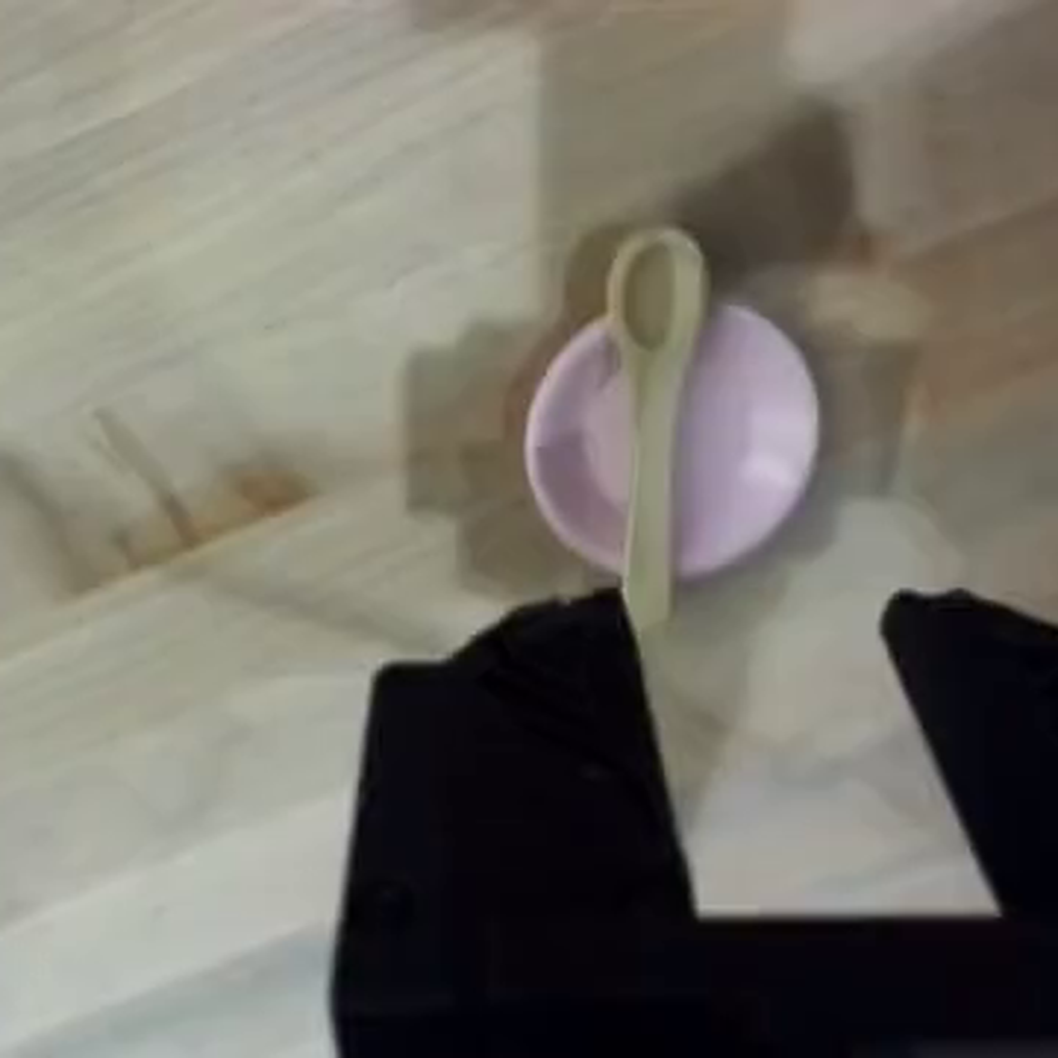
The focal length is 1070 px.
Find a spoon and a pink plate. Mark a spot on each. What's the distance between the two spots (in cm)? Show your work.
Spoon: pixel (656, 274), depth ≈ 26.5 cm
Pink plate: pixel (747, 409), depth ≈ 29.1 cm
Offset across the image ≈ 4.1 cm
Depth offset = 29.1 - 26.5 = 2.6 cm
Total distance = √(offset across the image² + depth offset²) = √(4.1² + 2.6²) = 4.9 cm
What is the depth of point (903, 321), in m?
0.292
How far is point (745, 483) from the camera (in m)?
0.298
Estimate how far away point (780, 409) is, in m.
0.289
